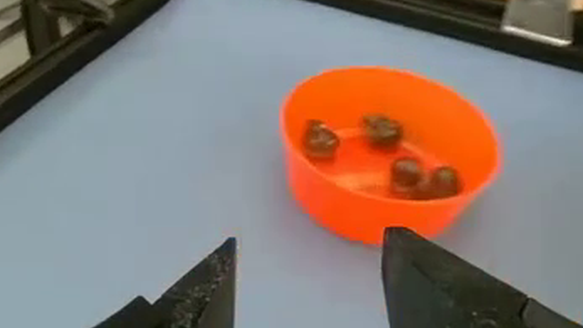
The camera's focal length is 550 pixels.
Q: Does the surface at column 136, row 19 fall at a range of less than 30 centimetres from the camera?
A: Nope.
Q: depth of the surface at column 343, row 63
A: Around 42.5 centimetres.
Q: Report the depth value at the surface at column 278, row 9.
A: Around 47.9 centimetres.
